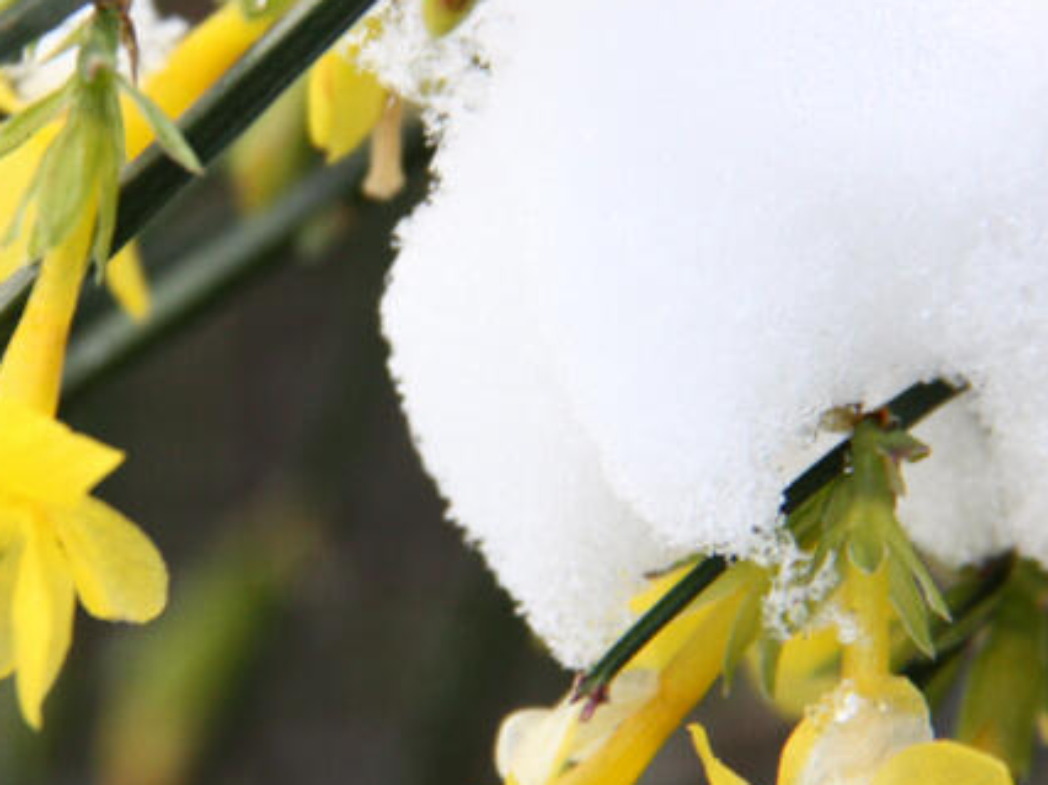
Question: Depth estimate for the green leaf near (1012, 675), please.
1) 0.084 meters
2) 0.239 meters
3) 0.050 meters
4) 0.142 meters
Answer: 4

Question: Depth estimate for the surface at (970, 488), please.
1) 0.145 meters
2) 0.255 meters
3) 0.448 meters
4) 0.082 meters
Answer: 1

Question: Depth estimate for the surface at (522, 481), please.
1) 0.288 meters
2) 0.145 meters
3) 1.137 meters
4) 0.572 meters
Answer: 2

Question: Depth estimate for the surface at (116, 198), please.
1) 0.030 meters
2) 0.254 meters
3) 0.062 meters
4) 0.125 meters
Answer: 4

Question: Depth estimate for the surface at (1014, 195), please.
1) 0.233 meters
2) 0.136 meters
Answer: 2

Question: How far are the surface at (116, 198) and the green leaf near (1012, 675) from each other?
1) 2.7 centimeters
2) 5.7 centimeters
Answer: 2

